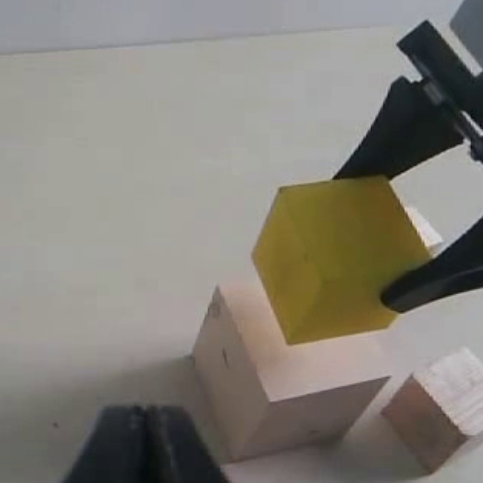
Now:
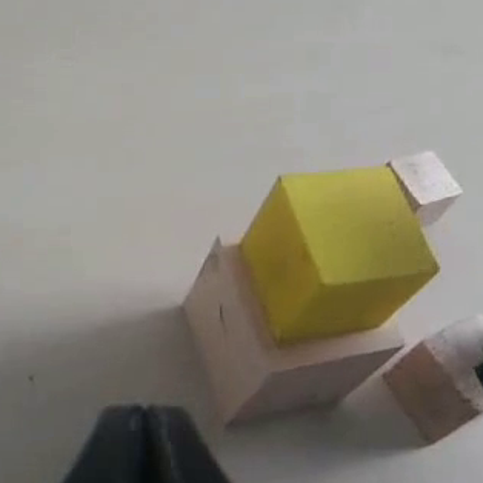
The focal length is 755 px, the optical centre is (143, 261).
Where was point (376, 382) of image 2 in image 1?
[375, 416]
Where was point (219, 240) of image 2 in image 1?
[218, 289]
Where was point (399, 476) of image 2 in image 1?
out of view
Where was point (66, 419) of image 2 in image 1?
hidden
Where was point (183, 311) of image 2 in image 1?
[192, 359]
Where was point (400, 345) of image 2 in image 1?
[391, 374]
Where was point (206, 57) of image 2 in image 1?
[202, 135]
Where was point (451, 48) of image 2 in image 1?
hidden
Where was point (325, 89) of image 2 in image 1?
[311, 158]
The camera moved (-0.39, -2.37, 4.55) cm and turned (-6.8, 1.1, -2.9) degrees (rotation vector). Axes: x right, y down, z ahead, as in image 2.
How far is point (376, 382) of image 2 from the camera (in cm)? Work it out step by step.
In image 1: (375, 416)
Lens distortion: small
Without the rotation = (375, 416) rotated by (6.8, -1.1, 2.9) degrees = (350, 335)
Parallax in y = 335 - 382 = -47 px
Pixels from centre = 335 - 261 = 74 px
Depth = (focal length * move down - pixels from centre * move ahead) / parallax = (755 * (-2.37) - 74 * 4.55) / (-47) = (-1789.35 - 336.7) / (-47) = -2126.05 / (-47) = 45.2 cm
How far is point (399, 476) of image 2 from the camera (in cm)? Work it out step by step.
In image 1: out of view, so can't triangulate
Depth by eye ≈ 43.3 cm
